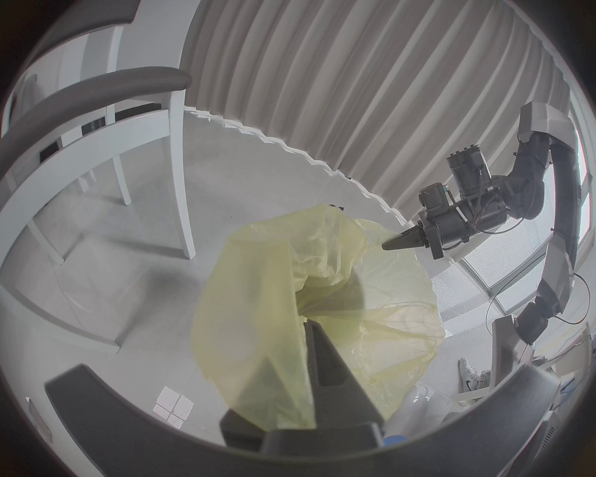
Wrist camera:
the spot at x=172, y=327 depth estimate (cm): 30
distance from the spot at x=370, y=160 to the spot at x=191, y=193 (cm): 126
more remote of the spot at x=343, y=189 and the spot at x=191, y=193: spot at x=343, y=189
